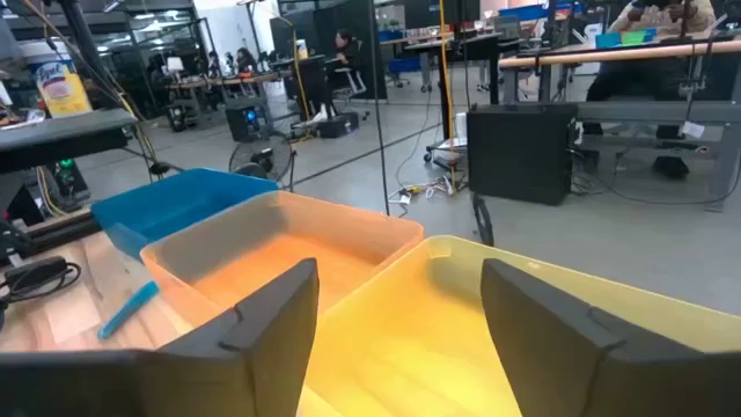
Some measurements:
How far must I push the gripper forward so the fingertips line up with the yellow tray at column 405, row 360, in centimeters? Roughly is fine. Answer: 14 centimeters.
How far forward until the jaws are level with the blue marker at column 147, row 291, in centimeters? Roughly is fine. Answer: 28 centimeters.
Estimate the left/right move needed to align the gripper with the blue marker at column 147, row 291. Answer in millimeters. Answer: Left by 268 millimeters.
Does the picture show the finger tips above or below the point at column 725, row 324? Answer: Above.
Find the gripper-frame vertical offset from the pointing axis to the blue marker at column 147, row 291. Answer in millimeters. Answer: Down by 186 millimeters.
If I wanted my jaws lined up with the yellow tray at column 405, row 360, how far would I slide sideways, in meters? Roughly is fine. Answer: Right by 0.02 meters.
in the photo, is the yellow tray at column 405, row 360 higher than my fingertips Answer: No.
